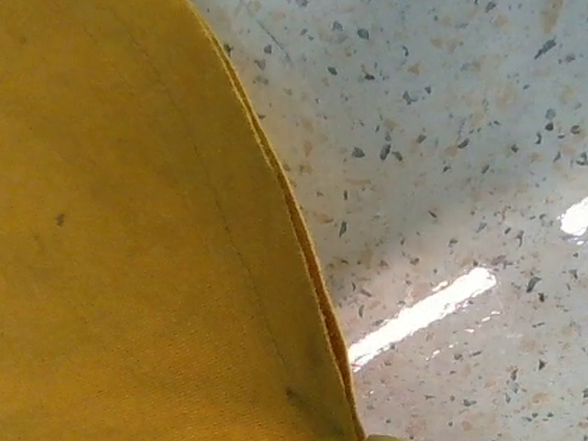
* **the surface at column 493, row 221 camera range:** 4.6 inches.
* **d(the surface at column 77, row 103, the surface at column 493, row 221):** 3.6 inches.
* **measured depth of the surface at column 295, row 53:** 4.5 inches.
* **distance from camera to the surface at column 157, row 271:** 5.0 inches.
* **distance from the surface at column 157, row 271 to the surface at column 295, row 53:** 2.2 inches.
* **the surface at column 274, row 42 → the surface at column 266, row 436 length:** 3.5 inches.
